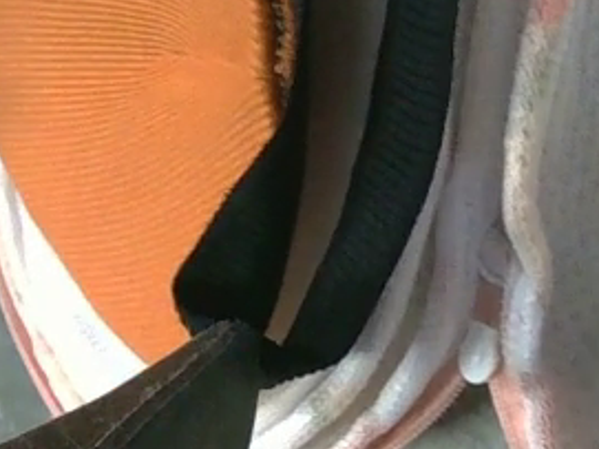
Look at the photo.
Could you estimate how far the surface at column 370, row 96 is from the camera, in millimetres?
149
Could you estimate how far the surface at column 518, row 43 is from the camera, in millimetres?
137
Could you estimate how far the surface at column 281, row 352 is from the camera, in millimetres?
153
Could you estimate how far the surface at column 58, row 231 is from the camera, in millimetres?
223
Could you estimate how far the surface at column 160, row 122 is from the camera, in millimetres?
183
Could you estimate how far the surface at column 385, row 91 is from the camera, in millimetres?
139
